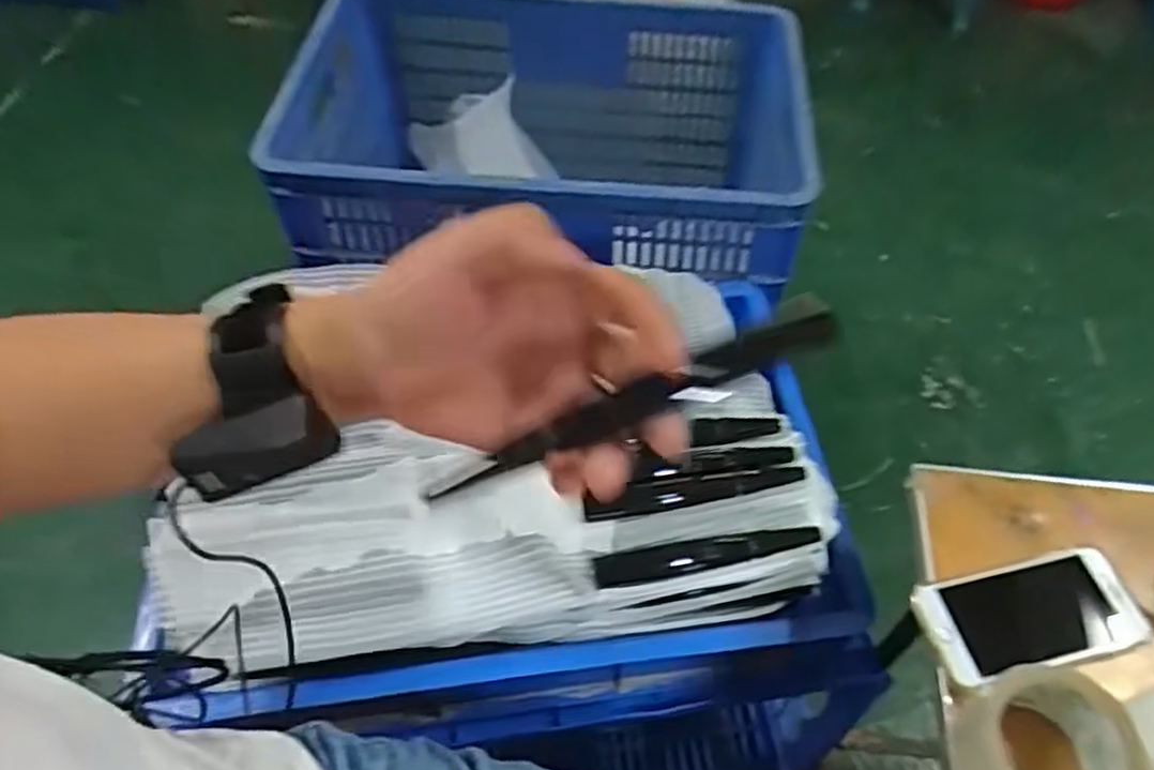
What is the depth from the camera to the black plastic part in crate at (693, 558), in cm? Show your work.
Opposite edges: (594, 574), (820, 535)
True size parallel to the image plane ≈ 17.9 cm
Size in pixels = √((820 − 594)² + (574 − 535)²) = 229 px
Focal length ≈ 780 px
Distance = focal length × true size / size in pixels = 780 × 17.9 / 229 = 61.0 cm
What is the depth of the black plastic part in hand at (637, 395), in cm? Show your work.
Opposite edges: (432, 502), (832, 312)
True size parallel to the image plane ≈ 18.0 cm
Size in pixels = √((832 − 432)² + (502 − 312)²) = 443 px
Distance = focal length × true size / size in pixels = 780 × 18.0 / 443 = 31.7 cm
